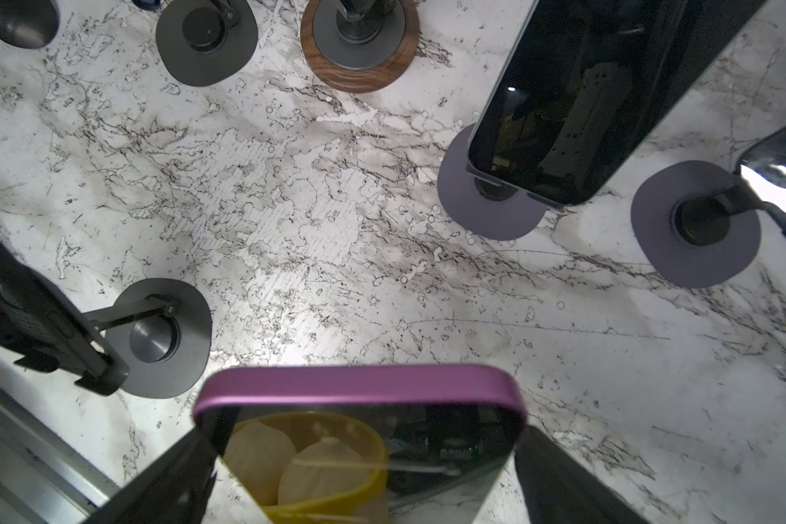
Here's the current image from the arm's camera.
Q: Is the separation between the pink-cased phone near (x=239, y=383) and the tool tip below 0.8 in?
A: no
